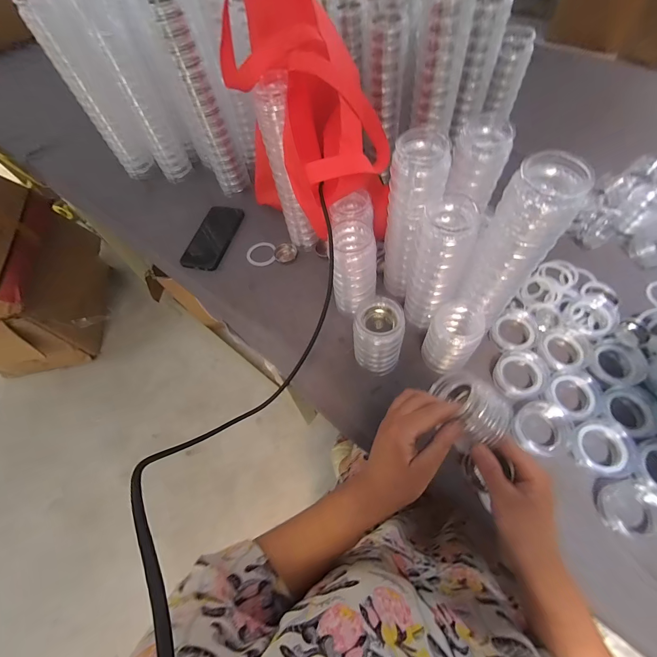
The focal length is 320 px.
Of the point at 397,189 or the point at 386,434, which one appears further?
the point at 397,189

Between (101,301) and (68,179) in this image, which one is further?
(101,301)

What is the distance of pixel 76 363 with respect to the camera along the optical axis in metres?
1.337

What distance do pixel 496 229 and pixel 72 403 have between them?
1529 mm

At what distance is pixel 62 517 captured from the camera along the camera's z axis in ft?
3.492

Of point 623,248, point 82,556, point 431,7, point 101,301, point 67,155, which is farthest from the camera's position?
point 101,301

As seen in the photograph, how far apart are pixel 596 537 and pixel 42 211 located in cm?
176.2

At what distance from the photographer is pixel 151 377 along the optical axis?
1315 millimetres

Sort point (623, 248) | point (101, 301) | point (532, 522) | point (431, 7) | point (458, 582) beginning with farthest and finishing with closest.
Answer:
point (101, 301), point (623, 248), point (431, 7), point (458, 582), point (532, 522)

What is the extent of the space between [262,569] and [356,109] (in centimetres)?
51.4

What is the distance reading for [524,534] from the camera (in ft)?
0.889

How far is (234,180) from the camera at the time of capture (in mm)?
715

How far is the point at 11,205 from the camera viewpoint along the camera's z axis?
3.663 ft

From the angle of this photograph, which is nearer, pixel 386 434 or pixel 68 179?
pixel 386 434

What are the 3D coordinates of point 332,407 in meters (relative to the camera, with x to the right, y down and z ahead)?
(0.007, 0.123, 0.500)

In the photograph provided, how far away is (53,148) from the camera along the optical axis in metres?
0.880

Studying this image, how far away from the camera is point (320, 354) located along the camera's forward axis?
20.55 inches

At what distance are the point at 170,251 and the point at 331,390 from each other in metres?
0.461

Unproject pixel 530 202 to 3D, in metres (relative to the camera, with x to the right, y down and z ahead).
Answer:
(0.187, -0.117, 0.291)

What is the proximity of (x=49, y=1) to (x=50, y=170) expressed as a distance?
0.448m

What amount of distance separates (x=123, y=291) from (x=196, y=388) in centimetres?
64.6

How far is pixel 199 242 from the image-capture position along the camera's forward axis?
1038 mm

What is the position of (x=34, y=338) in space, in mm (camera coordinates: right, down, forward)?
(-1033, 36, 1169)
